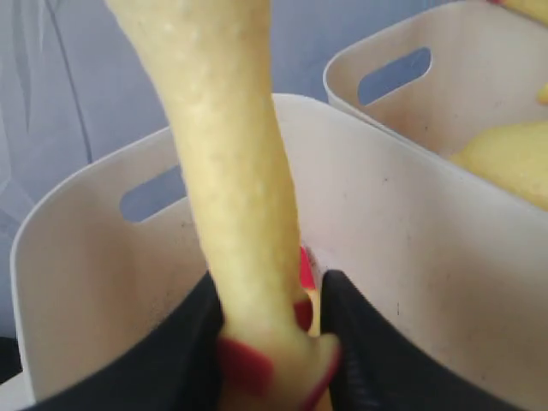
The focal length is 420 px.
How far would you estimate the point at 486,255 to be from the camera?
19.0 centimetres

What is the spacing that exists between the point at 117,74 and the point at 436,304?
31.1 centimetres

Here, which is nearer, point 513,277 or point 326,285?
point 326,285

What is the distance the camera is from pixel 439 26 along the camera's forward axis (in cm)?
33.0

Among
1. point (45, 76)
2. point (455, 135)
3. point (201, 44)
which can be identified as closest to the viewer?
point (201, 44)

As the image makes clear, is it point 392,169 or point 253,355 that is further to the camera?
point 392,169

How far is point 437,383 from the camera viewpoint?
0.07 m

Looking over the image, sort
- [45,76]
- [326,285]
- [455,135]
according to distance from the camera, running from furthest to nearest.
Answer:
[455,135]
[45,76]
[326,285]

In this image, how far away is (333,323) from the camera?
9.7 centimetres

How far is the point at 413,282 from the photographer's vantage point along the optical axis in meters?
0.25

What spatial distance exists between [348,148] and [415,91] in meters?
0.15

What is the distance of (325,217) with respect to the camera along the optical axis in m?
0.30

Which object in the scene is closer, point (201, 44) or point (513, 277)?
point (201, 44)

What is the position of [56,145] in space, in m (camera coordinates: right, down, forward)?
(-0.193, -0.037, 0.380)

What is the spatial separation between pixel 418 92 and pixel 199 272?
0.23m

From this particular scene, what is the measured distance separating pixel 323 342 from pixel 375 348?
0.02m

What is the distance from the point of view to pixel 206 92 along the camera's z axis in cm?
7.6

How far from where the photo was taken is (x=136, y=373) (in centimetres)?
6.8

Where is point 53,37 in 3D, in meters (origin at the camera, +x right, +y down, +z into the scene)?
(-0.171, -0.116, 0.331)

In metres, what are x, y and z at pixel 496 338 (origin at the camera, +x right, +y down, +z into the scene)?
(0.109, 0.074, 0.208)

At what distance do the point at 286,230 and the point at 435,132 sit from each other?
1.115 feet

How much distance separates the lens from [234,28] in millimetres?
74

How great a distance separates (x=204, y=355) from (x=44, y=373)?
103 mm
